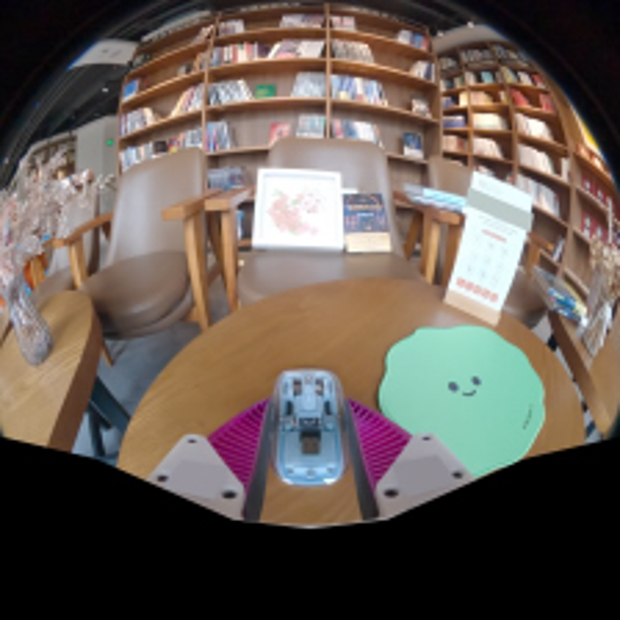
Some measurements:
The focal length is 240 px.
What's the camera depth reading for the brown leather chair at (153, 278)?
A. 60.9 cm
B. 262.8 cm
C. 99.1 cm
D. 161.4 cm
A
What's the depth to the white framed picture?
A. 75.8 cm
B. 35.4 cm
A
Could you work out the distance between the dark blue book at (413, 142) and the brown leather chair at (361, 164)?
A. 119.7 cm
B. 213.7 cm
A
